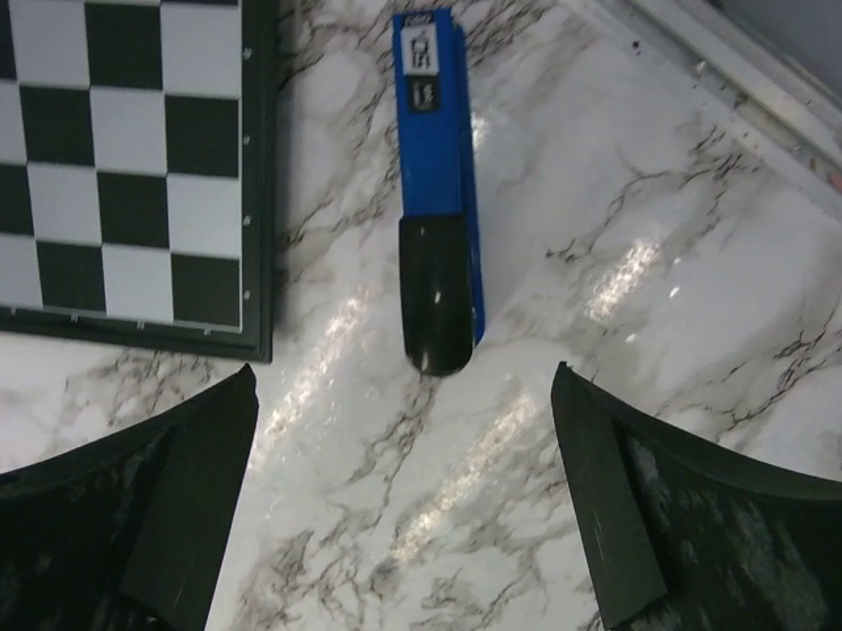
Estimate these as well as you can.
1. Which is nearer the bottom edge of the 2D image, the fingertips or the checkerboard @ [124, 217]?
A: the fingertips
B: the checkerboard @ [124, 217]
A
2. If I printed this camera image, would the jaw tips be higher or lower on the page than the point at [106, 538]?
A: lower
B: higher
B
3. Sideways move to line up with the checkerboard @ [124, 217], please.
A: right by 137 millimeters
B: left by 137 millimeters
B
